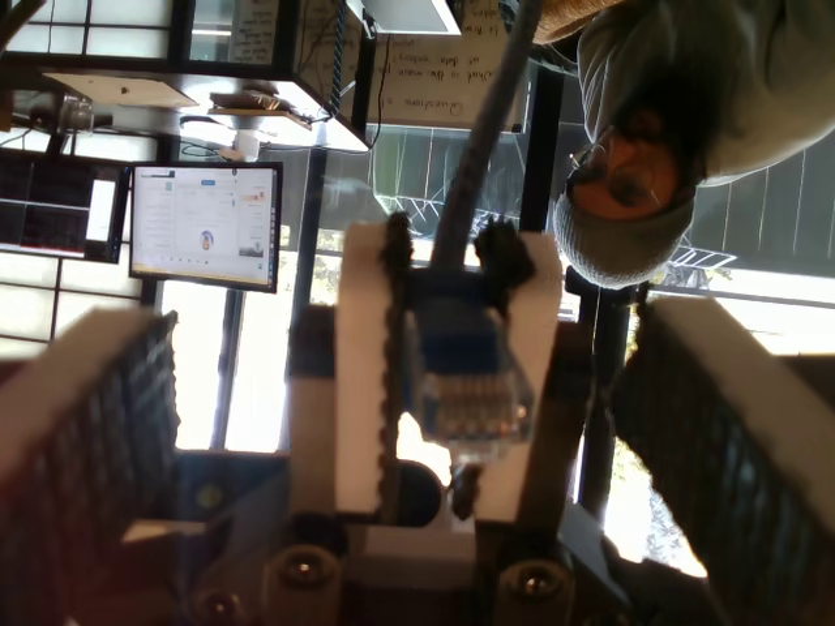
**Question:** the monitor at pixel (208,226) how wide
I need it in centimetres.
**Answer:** Roughly 32.5 centimetres

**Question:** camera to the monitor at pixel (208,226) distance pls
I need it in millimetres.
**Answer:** Roughly 2095 millimetres

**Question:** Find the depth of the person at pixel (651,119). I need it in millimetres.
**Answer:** Roughly 1152 millimetres

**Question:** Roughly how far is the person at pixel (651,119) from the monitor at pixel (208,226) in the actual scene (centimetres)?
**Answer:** Roughly 129.4 centimetres

